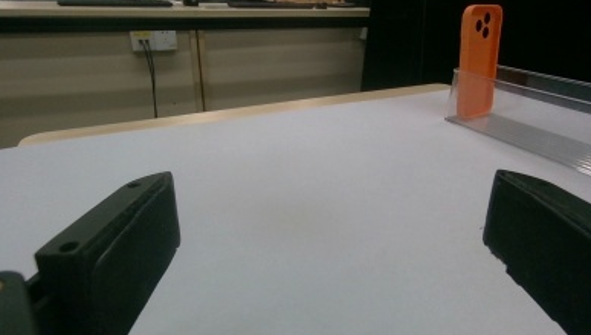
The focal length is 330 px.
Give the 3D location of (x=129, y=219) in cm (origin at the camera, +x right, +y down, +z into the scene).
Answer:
(-3.5, 1.1, 7.0)

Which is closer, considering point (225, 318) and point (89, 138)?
point (225, 318)

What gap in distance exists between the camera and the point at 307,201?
292 mm

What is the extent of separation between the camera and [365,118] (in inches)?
19.06

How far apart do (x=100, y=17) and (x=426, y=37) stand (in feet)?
4.437

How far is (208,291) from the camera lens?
8.00 inches

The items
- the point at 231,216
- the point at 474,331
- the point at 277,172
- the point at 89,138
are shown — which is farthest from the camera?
the point at 89,138

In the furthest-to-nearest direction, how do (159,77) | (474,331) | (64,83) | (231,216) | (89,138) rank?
1. (159,77)
2. (64,83)
3. (89,138)
4. (231,216)
5. (474,331)

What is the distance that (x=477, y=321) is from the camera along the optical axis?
189 millimetres

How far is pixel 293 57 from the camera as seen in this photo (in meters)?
1.701

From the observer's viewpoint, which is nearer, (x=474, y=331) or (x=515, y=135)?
(x=474, y=331)

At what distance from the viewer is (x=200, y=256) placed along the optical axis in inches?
9.01

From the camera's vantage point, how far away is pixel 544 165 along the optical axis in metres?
0.368

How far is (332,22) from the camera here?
50.97 inches

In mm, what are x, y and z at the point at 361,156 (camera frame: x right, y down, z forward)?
(74, -12, 373)

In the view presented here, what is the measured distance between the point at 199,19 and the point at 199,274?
1.280 metres

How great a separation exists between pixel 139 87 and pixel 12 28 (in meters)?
0.427

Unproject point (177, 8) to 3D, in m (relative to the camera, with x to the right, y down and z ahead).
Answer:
(-0.477, -0.646, 1.338)

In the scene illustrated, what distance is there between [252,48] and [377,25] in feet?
1.915

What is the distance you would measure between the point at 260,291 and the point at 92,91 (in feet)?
4.604

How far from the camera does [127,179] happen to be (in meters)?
0.314

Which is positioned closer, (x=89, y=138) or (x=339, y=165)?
(x=339, y=165)

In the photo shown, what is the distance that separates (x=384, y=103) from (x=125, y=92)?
3.922 feet
